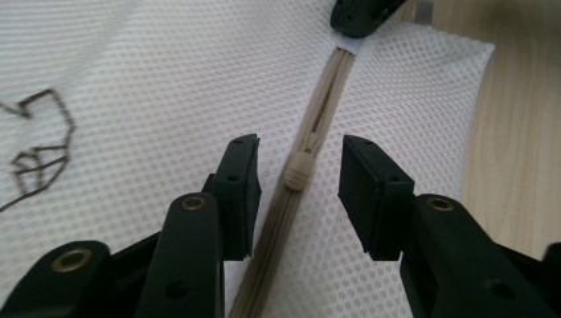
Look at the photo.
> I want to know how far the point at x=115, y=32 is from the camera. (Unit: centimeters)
From where the picture was taken, the point at x=115, y=32 is about 14.0 centimeters away.
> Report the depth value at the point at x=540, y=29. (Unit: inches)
Looking through the camera, the point at x=540, y=29 is about 7.9 inches away.
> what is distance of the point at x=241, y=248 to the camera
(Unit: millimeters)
The point at x=241, y=248 has a depth from the camera of 79 millimeters.
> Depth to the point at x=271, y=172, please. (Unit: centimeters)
The camera sees the point at x=271, y=172 at a depth of 13.2 centimeters.
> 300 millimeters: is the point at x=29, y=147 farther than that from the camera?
No
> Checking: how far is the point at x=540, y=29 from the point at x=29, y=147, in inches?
From the point at x=540, y=29 to the point at x=29, y=147 it is 12.2 inches.
